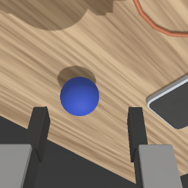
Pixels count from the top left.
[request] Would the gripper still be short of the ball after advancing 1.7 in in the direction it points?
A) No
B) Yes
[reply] B)
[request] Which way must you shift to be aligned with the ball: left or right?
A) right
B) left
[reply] B)
